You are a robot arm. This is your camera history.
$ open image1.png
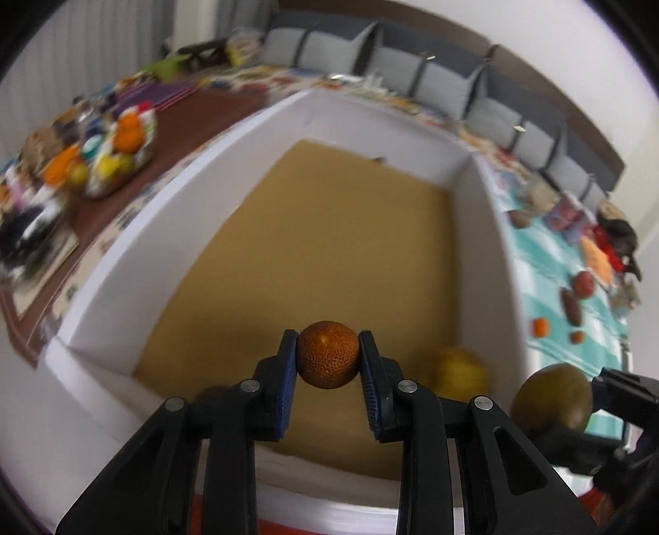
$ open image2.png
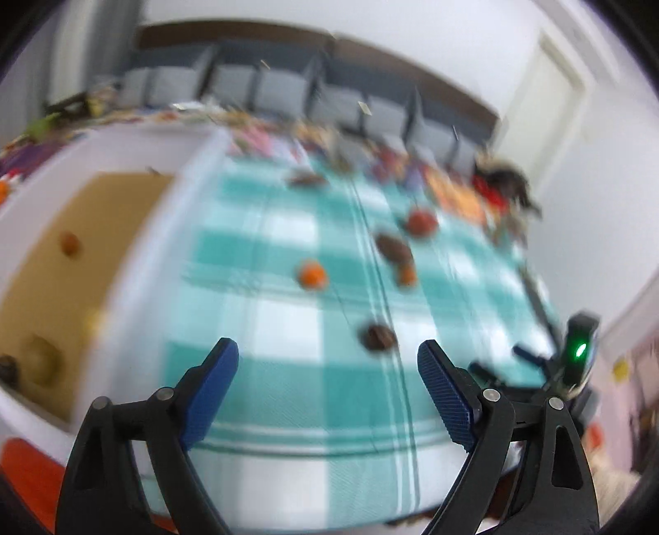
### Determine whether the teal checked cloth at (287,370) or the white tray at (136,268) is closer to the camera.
white tray

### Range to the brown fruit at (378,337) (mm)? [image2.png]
270

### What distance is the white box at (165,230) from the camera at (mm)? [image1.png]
174

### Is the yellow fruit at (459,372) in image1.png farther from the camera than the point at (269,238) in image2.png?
No

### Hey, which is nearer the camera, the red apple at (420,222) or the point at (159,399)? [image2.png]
point at (159,399)

